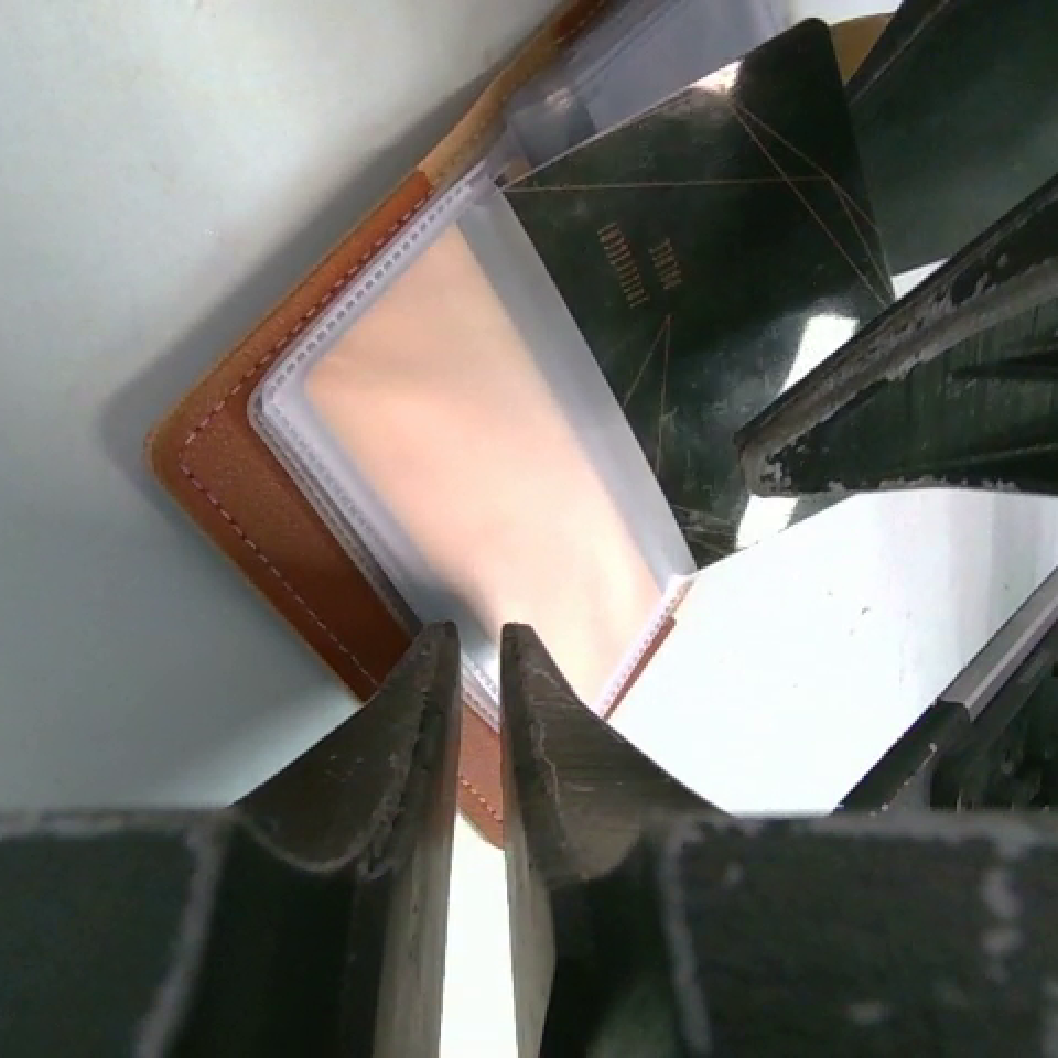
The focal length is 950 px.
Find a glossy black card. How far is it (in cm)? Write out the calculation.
Pixel: (697, 221)
Opposite edges: (605, 372), (875, 231)
Apparent span = √((875 - 605)² + (372 - 231)²) = 305 px
Physical span ≈ 5.0 cm
Depth = focal length × physical span / apparent span = 950 × 5.0 / 305 = 15.6 cm
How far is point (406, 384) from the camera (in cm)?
13.4
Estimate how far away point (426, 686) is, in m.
0.113
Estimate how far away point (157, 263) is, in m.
0.117
